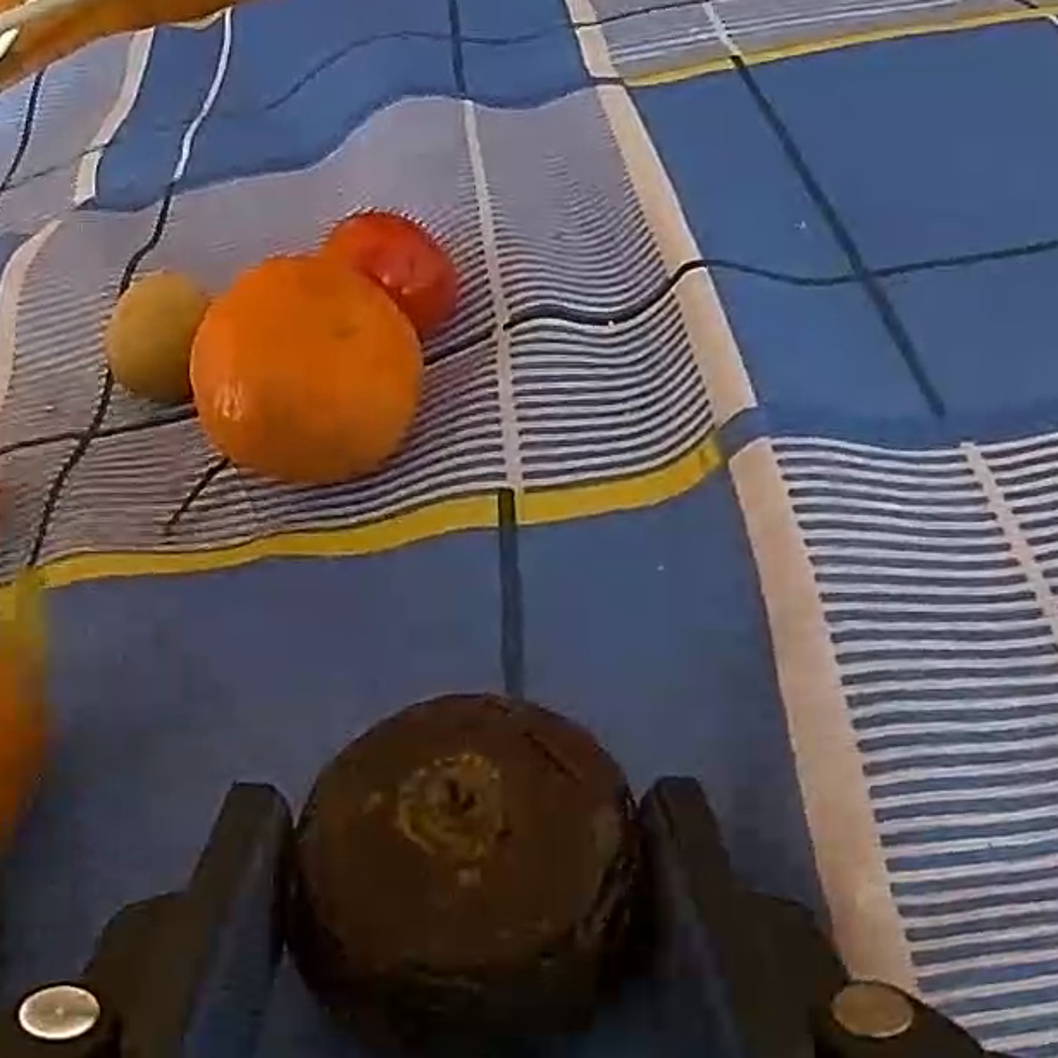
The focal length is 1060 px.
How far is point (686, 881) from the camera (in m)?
0.097
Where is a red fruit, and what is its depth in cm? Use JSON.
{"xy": [383, 245], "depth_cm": 19.5}
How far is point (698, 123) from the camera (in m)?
0.245
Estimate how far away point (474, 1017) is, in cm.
10.0
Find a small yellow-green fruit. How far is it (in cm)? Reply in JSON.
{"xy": [154, 324], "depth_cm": 21.5}
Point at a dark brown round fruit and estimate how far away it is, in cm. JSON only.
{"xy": [469, 836], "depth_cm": 10.5}
